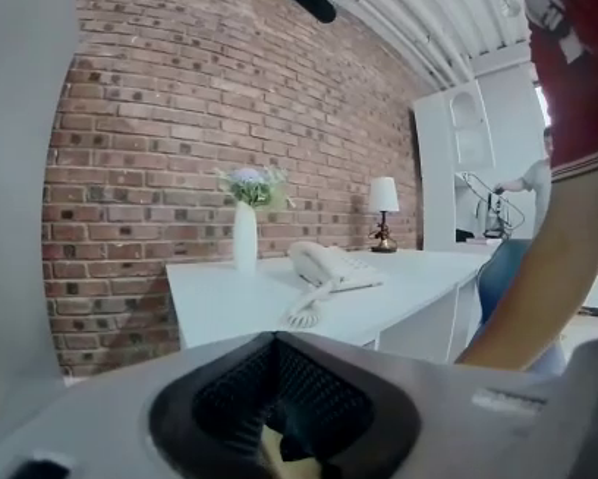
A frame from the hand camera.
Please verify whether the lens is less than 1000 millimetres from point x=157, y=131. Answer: yes
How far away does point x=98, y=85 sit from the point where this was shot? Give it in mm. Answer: 458
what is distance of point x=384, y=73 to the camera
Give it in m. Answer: 1.473
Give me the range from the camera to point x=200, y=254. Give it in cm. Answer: 72.9
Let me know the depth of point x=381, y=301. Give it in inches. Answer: 15.9
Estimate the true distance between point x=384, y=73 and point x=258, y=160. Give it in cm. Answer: 145.1
